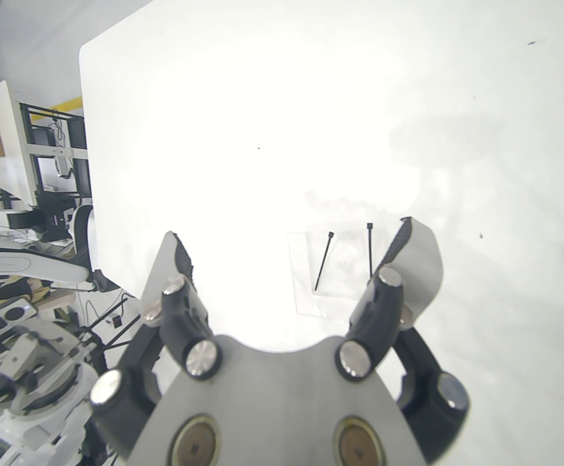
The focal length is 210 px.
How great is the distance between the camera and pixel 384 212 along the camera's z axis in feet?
0.651

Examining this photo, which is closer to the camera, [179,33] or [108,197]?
[179,33]

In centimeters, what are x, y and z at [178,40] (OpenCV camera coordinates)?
(-16.4, -27.2, 29.4)

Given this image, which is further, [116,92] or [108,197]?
[108,197]

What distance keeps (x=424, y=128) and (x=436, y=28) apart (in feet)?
0.243

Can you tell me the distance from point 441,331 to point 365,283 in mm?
75

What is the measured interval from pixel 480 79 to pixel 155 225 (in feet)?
1.646

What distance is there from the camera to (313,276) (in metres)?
0.246

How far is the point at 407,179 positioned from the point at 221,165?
238mm

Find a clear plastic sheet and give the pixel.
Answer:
[303, 283]

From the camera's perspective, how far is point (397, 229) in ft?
0.641

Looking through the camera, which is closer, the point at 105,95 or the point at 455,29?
the point at 455,29

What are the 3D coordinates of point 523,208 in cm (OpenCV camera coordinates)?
(18.1, -1.0, 15.2)

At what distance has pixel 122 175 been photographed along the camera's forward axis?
43.6 centimetres

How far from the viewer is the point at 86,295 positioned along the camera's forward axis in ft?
8.750

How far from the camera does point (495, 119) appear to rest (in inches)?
5.98

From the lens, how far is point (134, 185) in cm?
41.9

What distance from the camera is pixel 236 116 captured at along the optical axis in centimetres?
26.5
